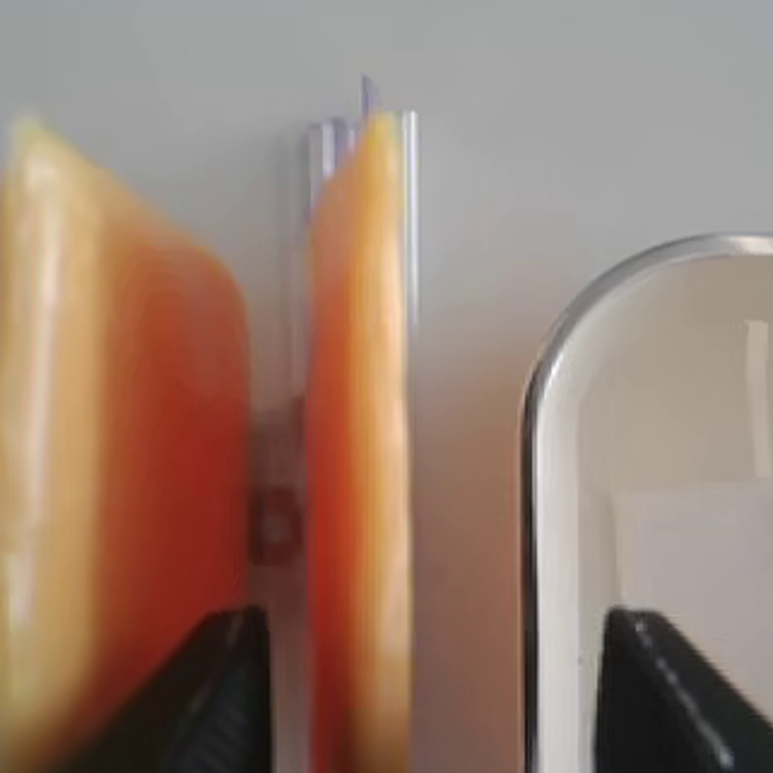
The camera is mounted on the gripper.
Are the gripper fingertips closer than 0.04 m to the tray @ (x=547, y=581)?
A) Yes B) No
B)
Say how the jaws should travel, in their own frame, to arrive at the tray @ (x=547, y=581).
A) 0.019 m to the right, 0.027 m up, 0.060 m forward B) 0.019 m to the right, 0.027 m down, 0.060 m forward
B)
